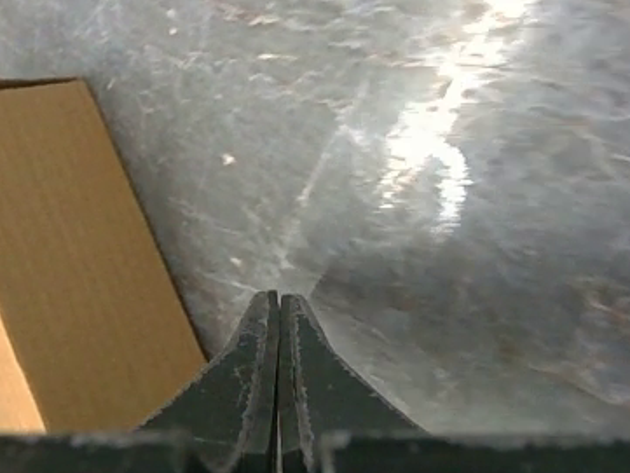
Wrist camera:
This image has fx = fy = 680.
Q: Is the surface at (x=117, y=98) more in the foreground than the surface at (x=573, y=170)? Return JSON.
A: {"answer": false}
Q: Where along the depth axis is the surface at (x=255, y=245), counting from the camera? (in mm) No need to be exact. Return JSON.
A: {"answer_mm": 165}
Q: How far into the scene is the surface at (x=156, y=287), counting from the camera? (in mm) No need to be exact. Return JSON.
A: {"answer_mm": 180}
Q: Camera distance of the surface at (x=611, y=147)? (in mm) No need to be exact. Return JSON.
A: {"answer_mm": 113}
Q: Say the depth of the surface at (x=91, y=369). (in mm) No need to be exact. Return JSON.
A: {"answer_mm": 159}
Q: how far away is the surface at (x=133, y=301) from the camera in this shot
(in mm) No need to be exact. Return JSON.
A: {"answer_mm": 173}
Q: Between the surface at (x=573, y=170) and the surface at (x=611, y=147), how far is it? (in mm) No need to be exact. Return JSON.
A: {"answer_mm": 7}
